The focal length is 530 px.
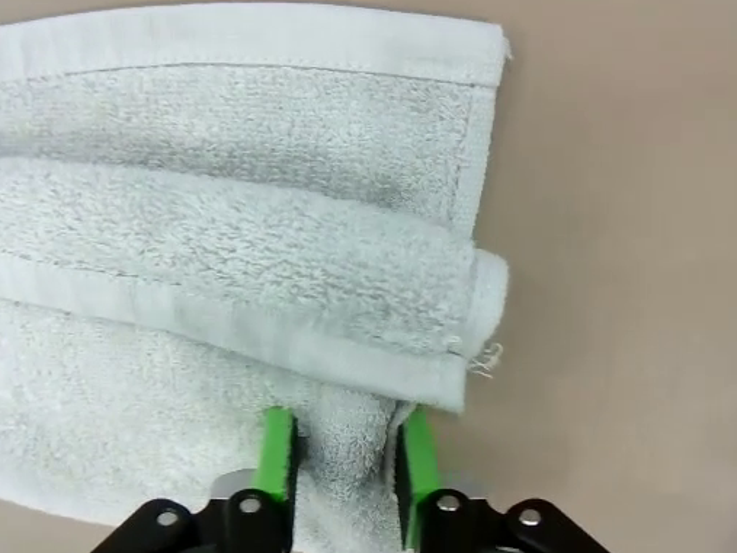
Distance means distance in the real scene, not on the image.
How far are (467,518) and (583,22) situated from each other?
0.121m

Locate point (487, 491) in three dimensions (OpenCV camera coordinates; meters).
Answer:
(0.041, 0.073, 0.167)

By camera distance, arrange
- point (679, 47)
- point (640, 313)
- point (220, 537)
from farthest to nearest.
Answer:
point (640, 313), point (679, 47), point (220, 537)

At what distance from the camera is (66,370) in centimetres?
14.3

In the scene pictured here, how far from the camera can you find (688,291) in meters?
0.143

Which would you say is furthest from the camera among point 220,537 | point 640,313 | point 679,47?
point 640,313

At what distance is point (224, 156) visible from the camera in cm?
13.1

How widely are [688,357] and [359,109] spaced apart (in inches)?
5.08

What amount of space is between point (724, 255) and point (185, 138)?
162 millimetres

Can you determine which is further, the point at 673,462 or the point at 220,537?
the point at 673,462

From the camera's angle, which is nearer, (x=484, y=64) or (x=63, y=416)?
(x=484, y=64)

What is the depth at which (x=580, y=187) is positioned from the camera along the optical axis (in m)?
0.133

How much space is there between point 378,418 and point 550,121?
3.43 inches

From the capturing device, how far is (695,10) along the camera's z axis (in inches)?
4.52

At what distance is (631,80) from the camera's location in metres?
0.123

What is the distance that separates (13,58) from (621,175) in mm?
177

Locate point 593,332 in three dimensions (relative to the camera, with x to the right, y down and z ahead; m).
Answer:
(0.067, 0.017, 0.147)

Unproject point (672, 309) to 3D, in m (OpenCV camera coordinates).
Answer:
(0.094, 0.010, 0.144)

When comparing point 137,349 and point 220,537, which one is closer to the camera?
point 220,537

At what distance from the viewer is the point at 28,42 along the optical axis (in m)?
0.118

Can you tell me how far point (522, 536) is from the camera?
88 mm

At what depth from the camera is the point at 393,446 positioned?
5.13 inches
